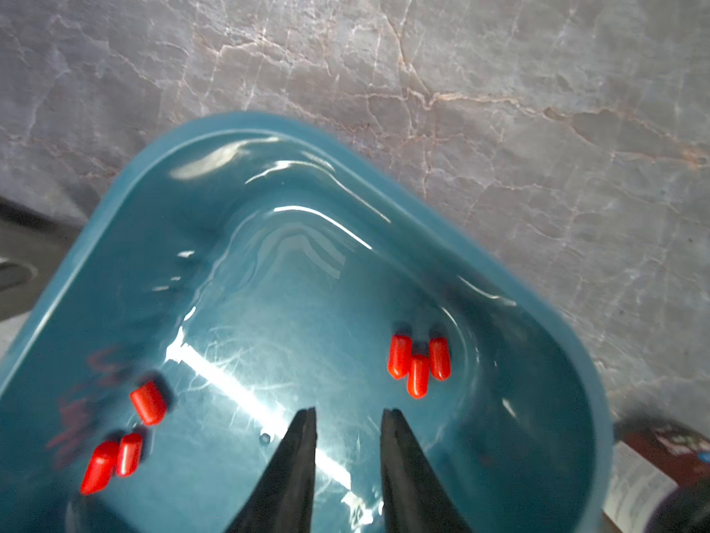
distance from camera to the point at 368,72? Use meters. Answer in JSON.
Answer: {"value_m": 0.14}
How much distance separates the camera from the point at 244,353? Use meters. Answer in JSON.
Answer: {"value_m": 0.15}
I'd like to know how much farther the point at 299,203 is than the point at 601,426 from where the camera is. Use meters. Answer in JSON.
Answer: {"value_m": 0.06}
Looking at this photo, what's the depth of the point at 493,448? Use meters. Answer in JSON.
Answer: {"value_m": 0.13}
Compute the depth of the point at 484,433 in camera coordinates. Use meters. Answer in JSON.
Answer: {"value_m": 0.13}
What distance separates the point at 601,410 from the camera? Use meters. Answer in JSON.
Answer: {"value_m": 0.08}
